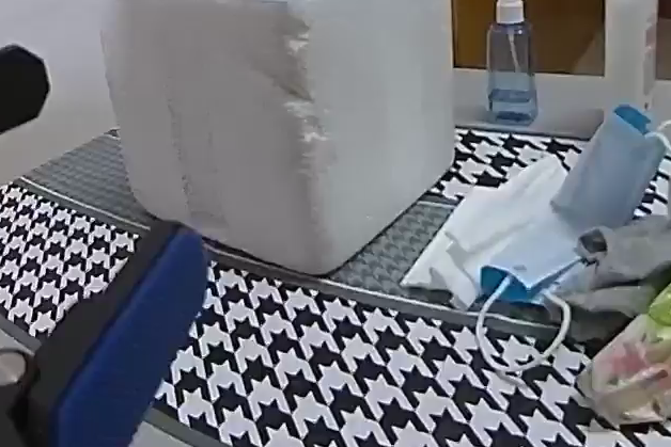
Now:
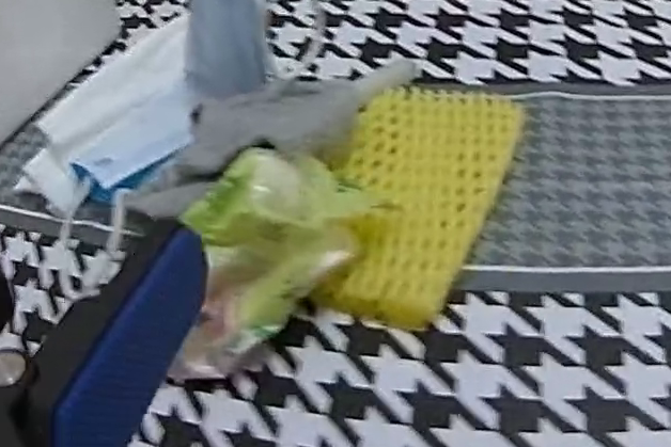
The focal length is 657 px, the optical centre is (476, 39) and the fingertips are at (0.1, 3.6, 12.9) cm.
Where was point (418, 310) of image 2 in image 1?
out of view
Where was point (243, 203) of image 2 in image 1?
out of view
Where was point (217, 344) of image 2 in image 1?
[667, 394]
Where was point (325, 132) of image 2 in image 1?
out of view
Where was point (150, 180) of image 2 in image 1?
[559, 285]
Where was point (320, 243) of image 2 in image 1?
out of view
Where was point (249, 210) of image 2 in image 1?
out of view
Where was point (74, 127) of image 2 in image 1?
[478, 238]
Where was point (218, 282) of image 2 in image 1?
[670, 351]
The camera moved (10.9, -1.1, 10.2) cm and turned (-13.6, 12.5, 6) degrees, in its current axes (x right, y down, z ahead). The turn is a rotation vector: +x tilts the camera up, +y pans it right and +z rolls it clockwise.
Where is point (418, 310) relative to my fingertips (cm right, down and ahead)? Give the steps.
Match in image 1: out of view, so can't triangulate
Estimated depth ≈ 18.8 cm
Right of the camera ≈ -1.8 cm
Down from the camera ≈ 8.3 cm
Offset = (right, down, depth) - fingertips = (-1.8, 8.3, 18.8) - (0.1, 3.6, 12.9) = (-1.9, 4.7, 5.9) cm
Would closing now pinch that exact spot? no
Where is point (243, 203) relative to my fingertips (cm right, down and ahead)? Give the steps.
Match in image 1: out of view, so can't triangulate
Estimated depth ≈ 17.8 cm
Right of the camera ≈ -6.8 cm
Down from the camera ≈ 4.8 cm
Offset = (right, down, depth) - fingertips = (-6.8, 4.8, 17.8) - (0.1, 3.6, 12.9) = (-6.9, 1.2, 4.9) cm
Would closing now pinch that exact spot? no
